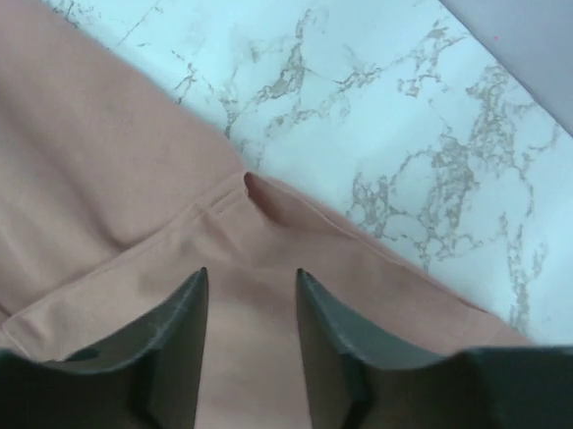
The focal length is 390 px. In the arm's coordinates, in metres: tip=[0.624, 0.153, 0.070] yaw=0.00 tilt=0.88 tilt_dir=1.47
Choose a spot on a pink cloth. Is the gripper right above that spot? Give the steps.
Pink cloth: at (91, 207)
Where the gripper would land: (242, 270)
Offset right in the image ≈ -0.074 m
Offset up in the image ≈ 0.031 m
Image right, in the arm's axes = (cos(yaw), sin(yaw)) = (cos(0.00), sin(0.00)) = (1.000, 0.000)
Image up, in the arm's axes = (-sin(yaw), cos(yaw)) = (0.000, 1.000)
Move = offset right × image right + offset up × image up = -0.074 × (1.000, 0.000) + 0.031 × (0.000, 1.000) = (-0.074, 0.031) m
Target = tip + move = (0.624, 0.153) + (-0.074, 0.031) = (0.550, 0.184) m
Length of the move = √((-0.074)² + 0.031²) = 0.080 m
Lined up (within 0.02 m)? 0.080 ≥ 0.02, so no
